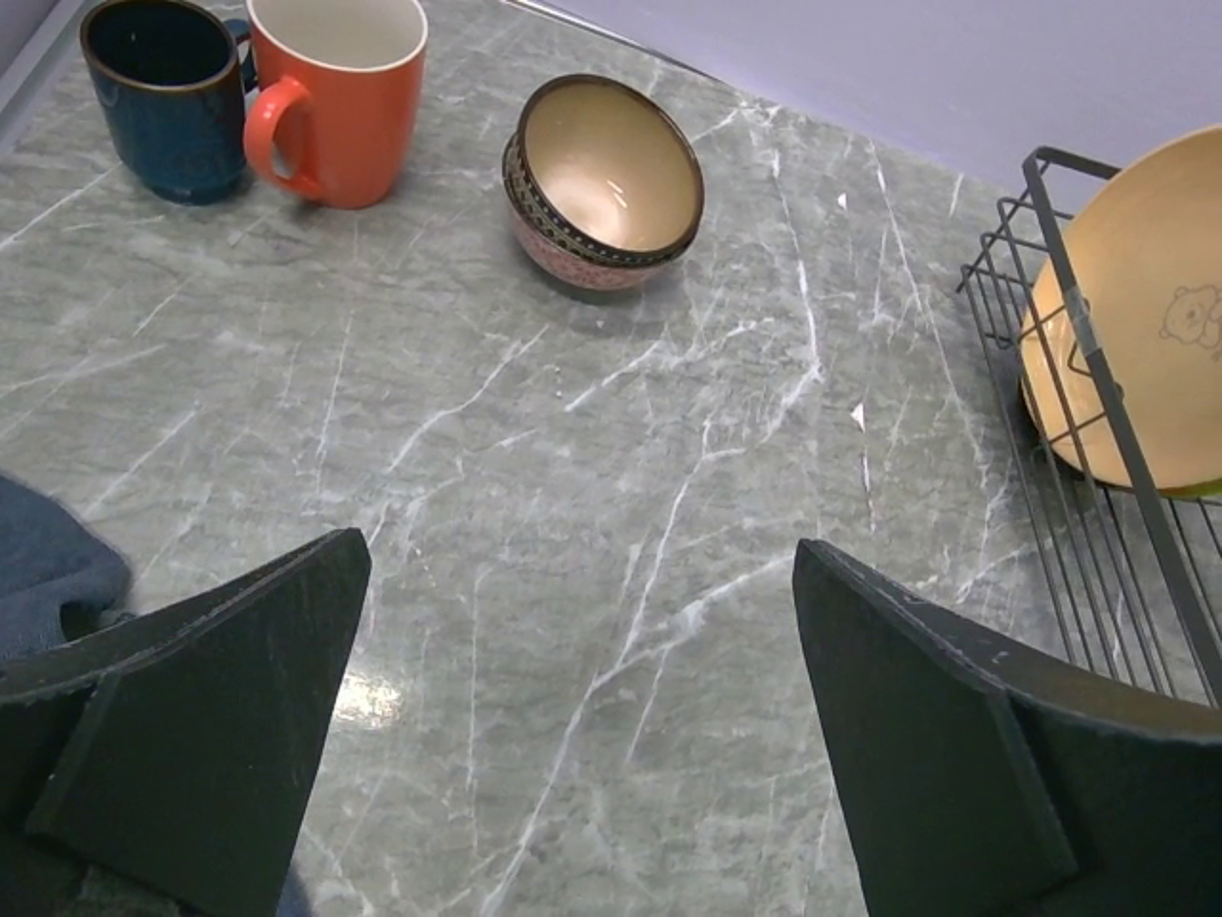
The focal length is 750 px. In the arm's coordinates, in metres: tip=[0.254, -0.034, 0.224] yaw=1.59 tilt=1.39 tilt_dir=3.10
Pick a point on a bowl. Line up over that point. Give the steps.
Bowl: pixel (604, 163)
Going straight down, the gripper lands at: (439, 723)
Error right in the picture ≈ 0.051 m
Error up in the picture ≈ 0.317 m
Picture right, in the arm's axes = (cos(yaw), sin(yaw)) = (cos(1.59), sin(1.59)) = (-0.019, 1.000)
Picture up, in the arm's axes = (-sin(yaw), cos(yaw)) = (-1.000, -0.019)
Move = error right · picture right + error up · picture up = 0.051 · (-0.019, 1.000) + 0.317 · (-1.000, -0.019) = (-0.318, 0.045) m
Target = tip + move = (0.254, -0.034) + (-0.318, 0.045) = (-0.064, 0.011) m
Distance to move = √((-0.318)² + 0.045²) = 0.321 m
Lined up to begin with (within 0.02 m)? 0.321 ≥ 0.02, so no
